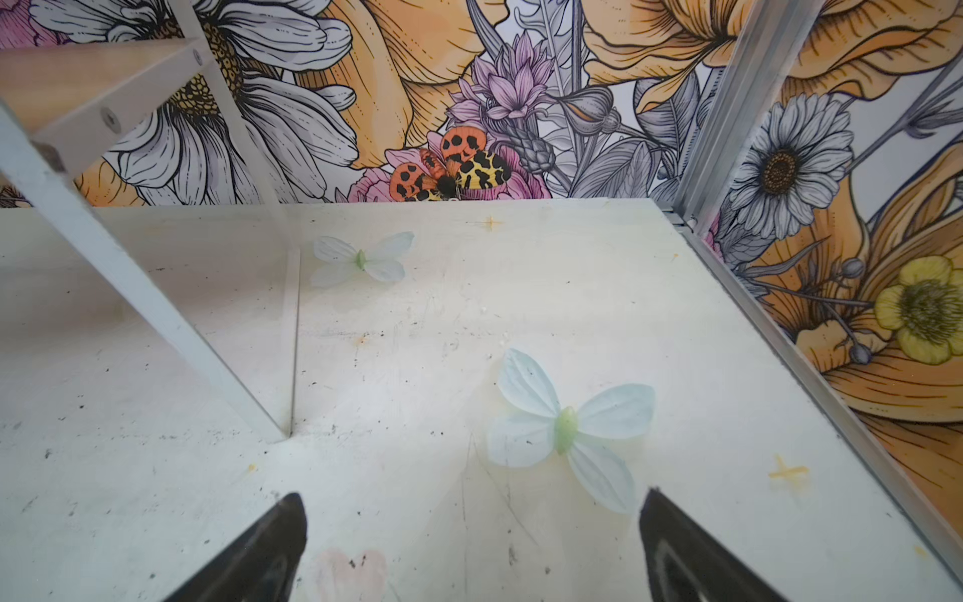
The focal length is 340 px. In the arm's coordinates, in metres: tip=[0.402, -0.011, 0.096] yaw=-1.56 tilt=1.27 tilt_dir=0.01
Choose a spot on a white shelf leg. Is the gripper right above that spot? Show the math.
White shelf leg: at (95, 247)
Where the gripper would land: (473, 585)
Gap right in the image ~ -0.121 m
Gap up in the image ~ 0.064 m
Image right, in the arm's axes = (cos(yaw), sin(yaw)) = (cos(-1.56), sin(-1.56)) = (0.011, -1.000)
Image up, in the arm's axes = (-sin(yaw), cos(yaw)) = (1.000, 0.011)
Move = gap right * image right + gap up * image up = -0.121 * (0.011, -1.000) + 0.064 * (1.000, 0.011) = (0.063, 0.122) m
New position = tip + move = (0.402, -0.011) + (0.063, 0.122) = (0.465, 0.111) m
Length of the move = sqrt(0.063**2 + 0.122**2) = 0.137 m
Lined up (within 0.02 m)? 0.137 >= 0.02, so no
